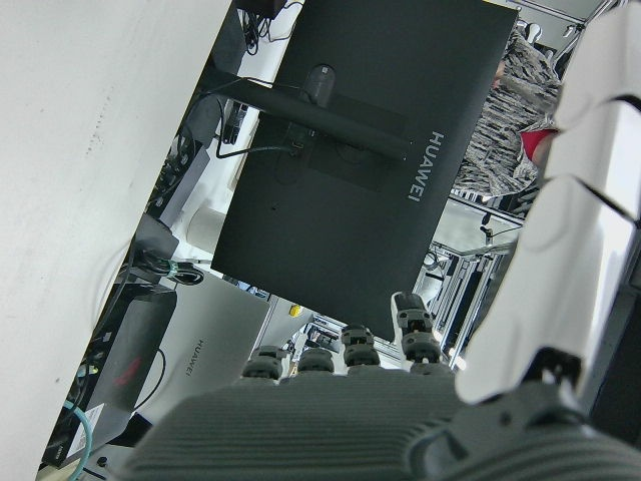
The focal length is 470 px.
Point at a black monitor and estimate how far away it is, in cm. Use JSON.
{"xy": [331, 224], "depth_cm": 71.1}
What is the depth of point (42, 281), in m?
0.417
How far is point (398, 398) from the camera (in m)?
0.097
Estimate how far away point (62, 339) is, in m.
0.480
